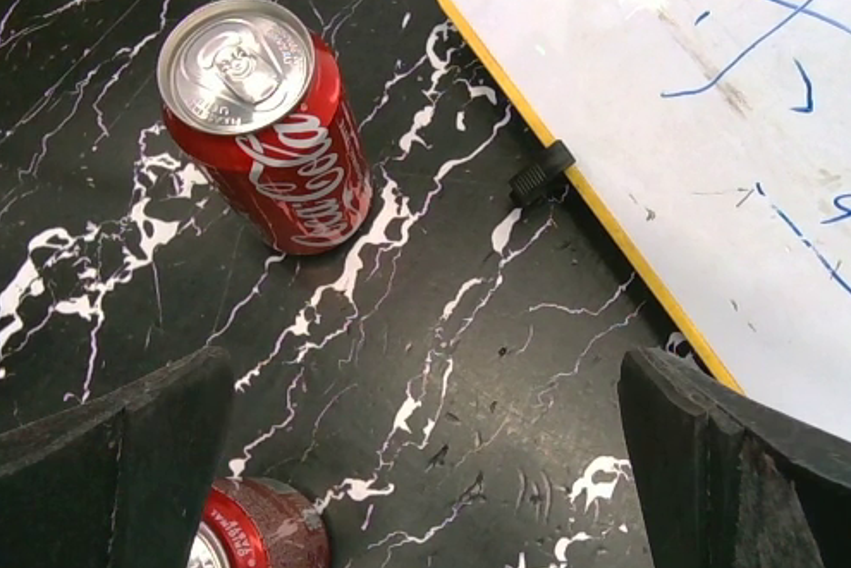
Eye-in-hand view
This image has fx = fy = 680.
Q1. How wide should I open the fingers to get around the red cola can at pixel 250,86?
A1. about 6.0 cm

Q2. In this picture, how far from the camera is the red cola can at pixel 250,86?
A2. about 22.7 cm

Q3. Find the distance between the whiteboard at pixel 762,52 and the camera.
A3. about 27.2 cm

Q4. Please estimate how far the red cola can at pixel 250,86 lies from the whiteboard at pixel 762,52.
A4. about 20.0 cm

